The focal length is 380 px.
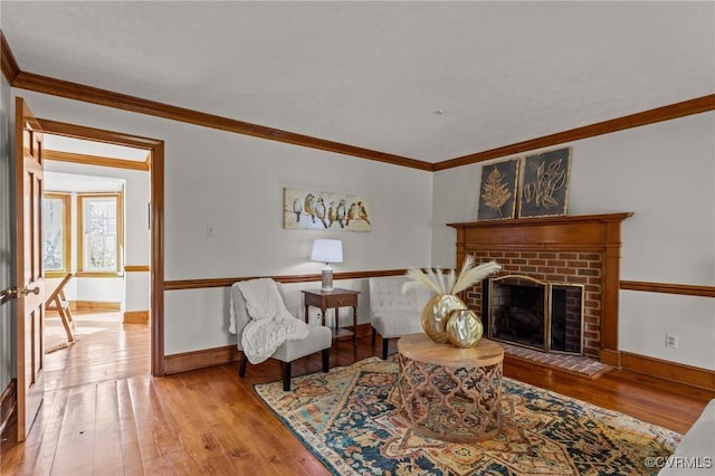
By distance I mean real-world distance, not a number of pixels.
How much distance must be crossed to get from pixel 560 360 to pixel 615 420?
1.24m

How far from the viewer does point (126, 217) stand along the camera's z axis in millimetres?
5414

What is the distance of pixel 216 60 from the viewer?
2486 millimetres

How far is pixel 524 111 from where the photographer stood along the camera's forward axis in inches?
132

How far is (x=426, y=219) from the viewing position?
5.43 meters

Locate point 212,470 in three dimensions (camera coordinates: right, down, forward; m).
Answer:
(-0.75, 1.20, 1.95)

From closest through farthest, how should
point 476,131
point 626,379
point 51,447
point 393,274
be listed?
point 51,447, point 626,379, point 476,131, point 393,274

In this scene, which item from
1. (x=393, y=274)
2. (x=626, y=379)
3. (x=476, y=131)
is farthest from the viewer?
(x=393, y=274)

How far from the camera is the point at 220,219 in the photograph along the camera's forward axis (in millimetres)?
3648

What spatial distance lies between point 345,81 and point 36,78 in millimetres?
2243

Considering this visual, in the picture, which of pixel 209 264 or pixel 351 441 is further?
pixel 209 264

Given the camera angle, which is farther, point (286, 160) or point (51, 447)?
point (286, 160)

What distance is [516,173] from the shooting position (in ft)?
14.4

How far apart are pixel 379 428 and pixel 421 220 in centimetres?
343

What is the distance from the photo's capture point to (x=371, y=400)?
2.78 m

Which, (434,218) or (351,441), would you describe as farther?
(434,218)

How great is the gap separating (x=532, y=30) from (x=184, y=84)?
2.40 meters

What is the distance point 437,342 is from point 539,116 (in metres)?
2.34

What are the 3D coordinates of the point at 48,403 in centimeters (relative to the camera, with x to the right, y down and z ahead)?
(-224, 120, 273)

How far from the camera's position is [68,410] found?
2627 mm

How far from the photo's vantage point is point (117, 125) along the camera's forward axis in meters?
3.13

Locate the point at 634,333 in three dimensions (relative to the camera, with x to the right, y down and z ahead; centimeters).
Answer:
(255, 88, 349)

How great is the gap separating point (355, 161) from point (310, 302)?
1848mm
